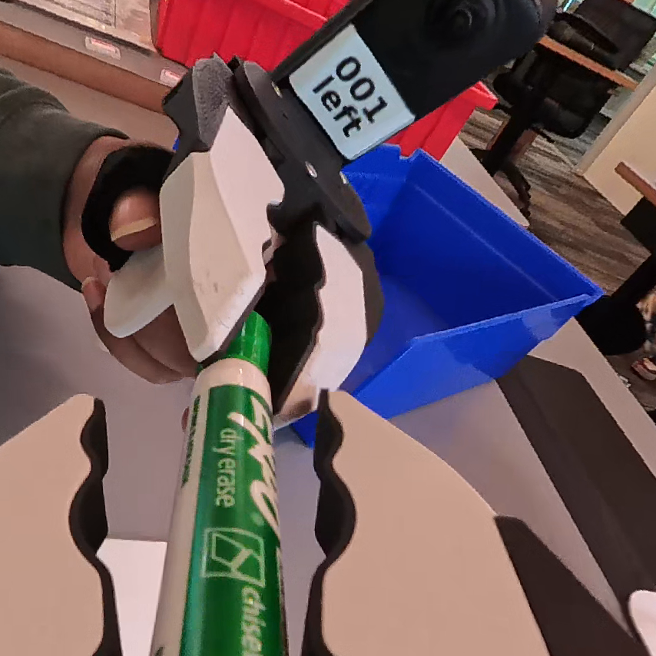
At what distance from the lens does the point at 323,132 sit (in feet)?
0.849

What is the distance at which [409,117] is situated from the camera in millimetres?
246

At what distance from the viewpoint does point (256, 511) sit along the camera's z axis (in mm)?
89

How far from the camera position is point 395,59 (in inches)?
9.24

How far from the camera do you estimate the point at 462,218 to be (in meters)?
0.611

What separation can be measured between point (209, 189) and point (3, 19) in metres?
0.619

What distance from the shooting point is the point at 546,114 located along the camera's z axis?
12.603 feet

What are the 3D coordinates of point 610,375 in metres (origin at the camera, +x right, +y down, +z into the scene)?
(0.286, 0.061, 0.719)

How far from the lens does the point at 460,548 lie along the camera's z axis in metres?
0.087

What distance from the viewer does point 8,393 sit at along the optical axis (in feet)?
0.990

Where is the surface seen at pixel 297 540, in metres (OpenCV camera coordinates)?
(-0.017, 0.116, 0.321)

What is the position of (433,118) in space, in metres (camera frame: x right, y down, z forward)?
(0.118, -0.247, 0.870)

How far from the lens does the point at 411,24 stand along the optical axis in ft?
0.744
